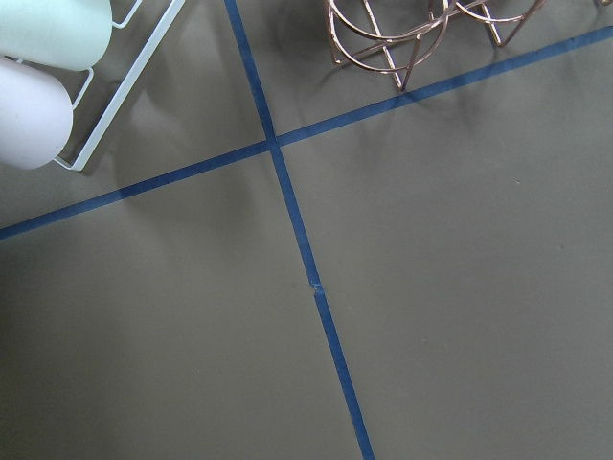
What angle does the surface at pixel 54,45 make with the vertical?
7°

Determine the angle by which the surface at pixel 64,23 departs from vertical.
14°

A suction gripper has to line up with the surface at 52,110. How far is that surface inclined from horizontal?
80°

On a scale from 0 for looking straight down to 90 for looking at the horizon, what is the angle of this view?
7°

